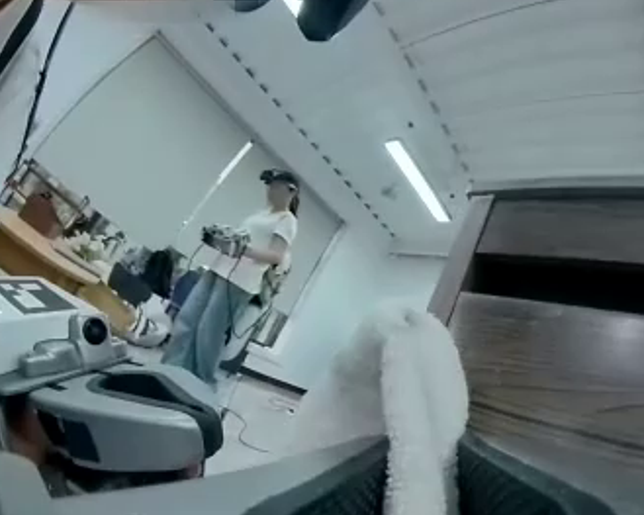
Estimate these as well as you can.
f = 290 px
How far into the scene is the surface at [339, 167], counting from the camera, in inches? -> 167.3 in.
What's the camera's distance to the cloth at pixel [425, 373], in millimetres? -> It's roughly 95 mm from the lens.
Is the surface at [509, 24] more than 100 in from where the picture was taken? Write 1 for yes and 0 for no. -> 0
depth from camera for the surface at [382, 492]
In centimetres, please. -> Roughly 7.6 cm from the viewpoint.
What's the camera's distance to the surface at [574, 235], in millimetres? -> I'd say 135 mm.
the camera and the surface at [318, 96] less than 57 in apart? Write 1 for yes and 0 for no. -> 0
